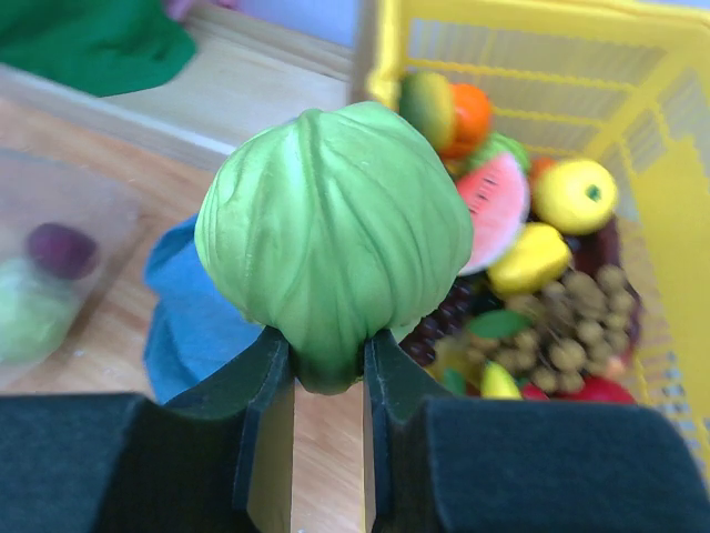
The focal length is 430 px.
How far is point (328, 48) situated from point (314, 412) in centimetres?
50.3

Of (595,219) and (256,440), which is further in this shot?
(595,219)

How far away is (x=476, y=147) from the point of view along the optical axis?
0.47m

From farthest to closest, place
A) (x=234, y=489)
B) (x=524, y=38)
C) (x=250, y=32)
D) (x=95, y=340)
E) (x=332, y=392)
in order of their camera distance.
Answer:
1. (x=250, y=32)
2. (x=95, y=340)
3. (x=524, y=38)
4. (x=332, y=392)
5. (x=234, y=489)

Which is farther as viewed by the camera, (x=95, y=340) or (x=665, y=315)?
(x=95, y=340)

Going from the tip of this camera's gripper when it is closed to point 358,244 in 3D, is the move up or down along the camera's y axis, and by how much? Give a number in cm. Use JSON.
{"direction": "up", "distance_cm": 2.4}

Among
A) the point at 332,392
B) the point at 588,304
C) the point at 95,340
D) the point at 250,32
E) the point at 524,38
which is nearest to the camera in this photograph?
the point at 332,392

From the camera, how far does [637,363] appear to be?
0.43m

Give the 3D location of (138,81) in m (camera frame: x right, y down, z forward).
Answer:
(-0.300, -0.255, 0.600)

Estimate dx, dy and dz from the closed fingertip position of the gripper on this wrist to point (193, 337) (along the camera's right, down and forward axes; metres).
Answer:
(-0.139, 0.048, 0.246)

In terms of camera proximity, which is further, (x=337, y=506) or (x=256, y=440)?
(x=337, y=506)

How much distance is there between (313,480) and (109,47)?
23.98 inches

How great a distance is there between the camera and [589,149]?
0.52m

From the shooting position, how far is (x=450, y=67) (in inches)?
17.49

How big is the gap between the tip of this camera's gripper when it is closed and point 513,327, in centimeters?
28.7

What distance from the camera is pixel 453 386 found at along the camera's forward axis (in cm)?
40.4

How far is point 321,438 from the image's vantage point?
1.433ft

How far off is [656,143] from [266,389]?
19.95 inches

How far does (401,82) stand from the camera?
38.7 centimetres

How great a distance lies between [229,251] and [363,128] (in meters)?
0.05

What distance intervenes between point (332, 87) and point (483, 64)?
0.26m

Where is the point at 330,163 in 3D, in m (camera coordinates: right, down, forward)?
(-0.006, -0.026, 0.113)

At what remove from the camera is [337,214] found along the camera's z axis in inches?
4.24

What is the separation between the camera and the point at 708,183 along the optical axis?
0.38m

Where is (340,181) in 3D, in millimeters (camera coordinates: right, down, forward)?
(-3, -21, 111)

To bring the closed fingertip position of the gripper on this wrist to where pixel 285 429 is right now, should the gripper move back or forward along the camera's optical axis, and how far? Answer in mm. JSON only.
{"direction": "back", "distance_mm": 41}

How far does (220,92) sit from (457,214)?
0.58 m
